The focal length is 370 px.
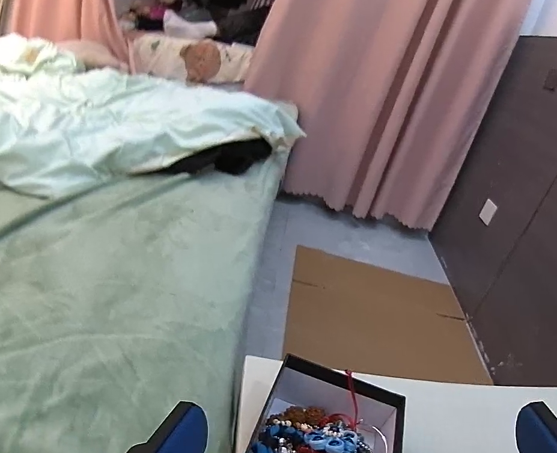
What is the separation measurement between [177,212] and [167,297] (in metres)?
0.20

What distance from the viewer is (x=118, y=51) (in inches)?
58.94

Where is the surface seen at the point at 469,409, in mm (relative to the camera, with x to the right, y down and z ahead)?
(199, 192, 319)

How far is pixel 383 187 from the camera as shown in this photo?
1630 millimetres

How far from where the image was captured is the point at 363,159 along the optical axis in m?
1.59

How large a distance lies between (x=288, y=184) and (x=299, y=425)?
4.947 ft

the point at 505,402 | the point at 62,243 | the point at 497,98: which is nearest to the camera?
the point at 505,402

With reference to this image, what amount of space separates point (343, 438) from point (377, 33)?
60.00 inches

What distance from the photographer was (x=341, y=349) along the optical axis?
97.8 cm

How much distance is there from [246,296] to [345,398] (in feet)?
0.66

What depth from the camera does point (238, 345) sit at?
1.223 ft

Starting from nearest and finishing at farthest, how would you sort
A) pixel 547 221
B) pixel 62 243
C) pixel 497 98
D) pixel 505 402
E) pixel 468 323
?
pixel 505 402, pixel 62 243, pixel 547 221, pixel 468 323, pixel 497 98

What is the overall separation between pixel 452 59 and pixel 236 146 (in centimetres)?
112.4

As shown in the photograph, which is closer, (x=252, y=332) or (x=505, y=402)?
(x=505, y=402)

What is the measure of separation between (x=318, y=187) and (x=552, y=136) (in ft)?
3.36

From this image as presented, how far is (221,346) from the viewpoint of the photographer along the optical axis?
0.35 meters

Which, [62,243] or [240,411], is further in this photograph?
[62,243]

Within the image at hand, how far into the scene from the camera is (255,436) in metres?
0.21

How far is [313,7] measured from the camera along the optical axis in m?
1.37

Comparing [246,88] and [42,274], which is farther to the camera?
[246,88]

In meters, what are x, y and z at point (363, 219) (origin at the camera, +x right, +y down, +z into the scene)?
(0.419, -0.039, 1.803)

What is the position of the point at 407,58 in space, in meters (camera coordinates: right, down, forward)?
(0.491, -0.728, 1.375)

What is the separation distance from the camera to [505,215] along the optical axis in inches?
45.78
